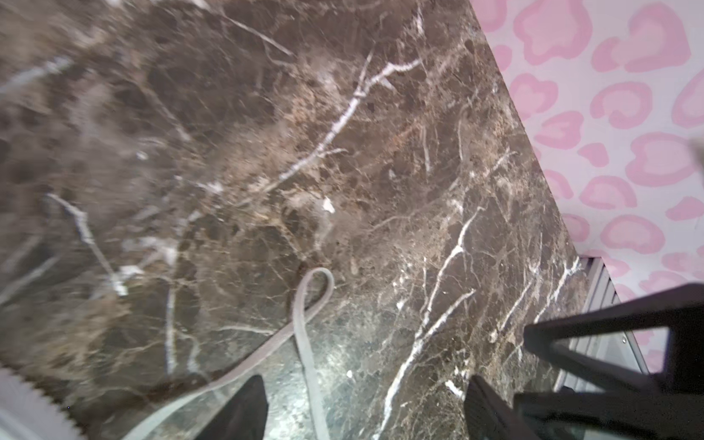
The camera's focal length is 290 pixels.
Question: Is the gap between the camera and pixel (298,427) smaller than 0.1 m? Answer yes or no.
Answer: No.

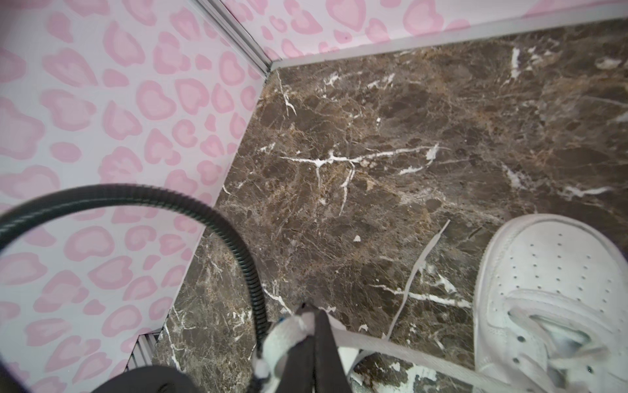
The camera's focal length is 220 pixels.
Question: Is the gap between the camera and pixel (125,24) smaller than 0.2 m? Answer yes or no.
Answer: No.

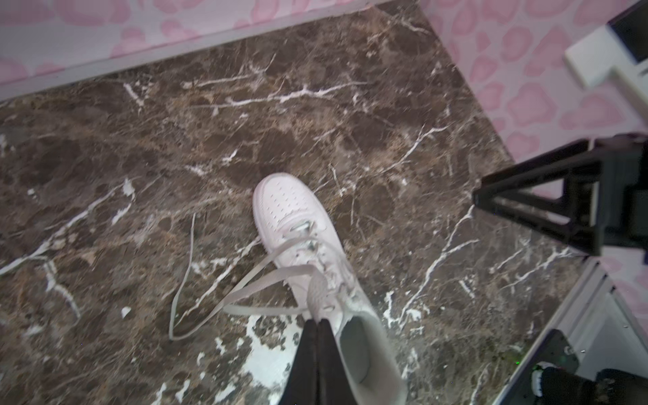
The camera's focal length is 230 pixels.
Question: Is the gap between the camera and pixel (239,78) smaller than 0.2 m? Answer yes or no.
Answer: No.

